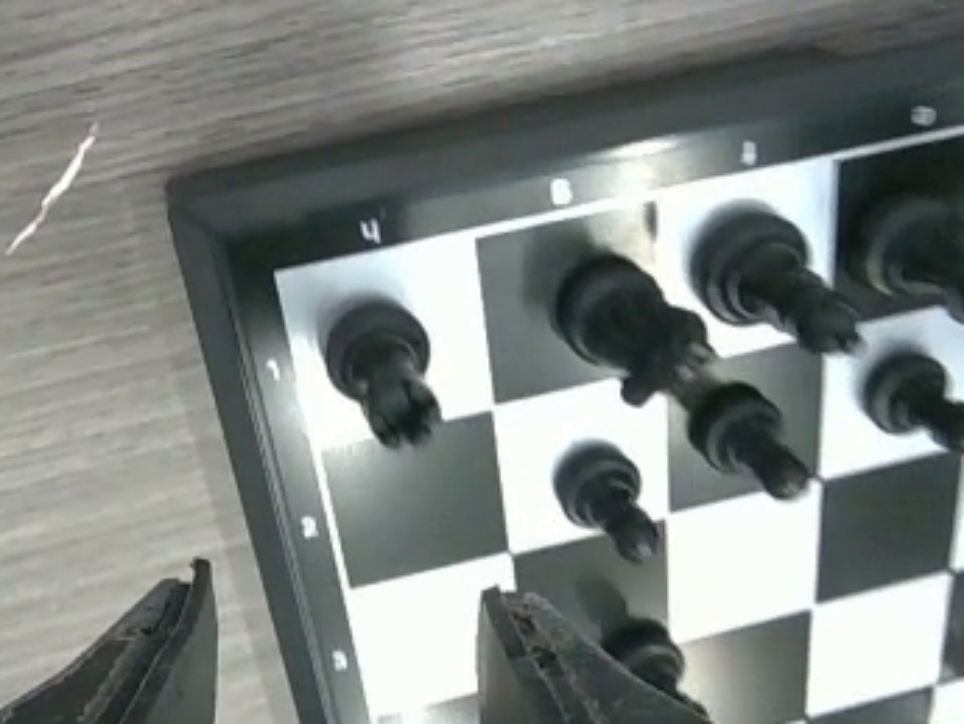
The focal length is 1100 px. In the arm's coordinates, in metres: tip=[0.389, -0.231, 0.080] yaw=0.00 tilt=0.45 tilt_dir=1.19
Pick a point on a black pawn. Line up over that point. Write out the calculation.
Black pawn: pixel (378, 348)
Where the gripper would land: (304, 456)
Gap right in the image ≈ 0.011 m
Gap up in the image ≈ 0.024 m
Image right, in the arm's axes = (cos(yaw), sin(yaw)) = (cos(0.00), sin(0.00)) = (1.000, 0.000)
Image up, in the arm's axes = (-sin(yaw), cos(yaw)) = (0.000, 1.000)
Move = gap right × image right + gap up × image up = 0.011 × (1.000, 0.000) + 0.024 × (0.000, 1.000) = (0.011, 0.024) m
Target = tip + move = (0.389, -0.231) + (0.011, 0.024) = (0.400, -0.207) m
Distance to move = √(0.011² + 0.024²) = 0.026 m
Lined up before moving (within 0.02 m)? 0.026 ≥ 0.02, so no
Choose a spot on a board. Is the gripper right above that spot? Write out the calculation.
Board: pixel (867, 621)
Where the gripper would land: (304, 456)
Gap right in the image ≈ 0.121 m
Gap up in the image ≈ -0.049 m
Image right, in the arm's axes = (cos(yaw), sin(yaw)) = (cos(0.00), sin(0.00)) = (1.000, 0.000)
Image up, in the arm's axes = (-sin(yaw), cos(yaw)) = (0.000, 1.000)
Move = gap right × image right + gap up × image up = 0.121 × (1.000, 0.000) + (-0.049) × (0.000, 1.000) = (0.121, -0.049) m
Target = tip + move = (0.389, -0.231) + (0.121, -0.049) = (0.510, -0.280) m
Distance to move = √(0.121² + (-0.049)²) = 0.131 m
Lined up (within 0.02 m)? 0.131 ≥ 0.02, so no
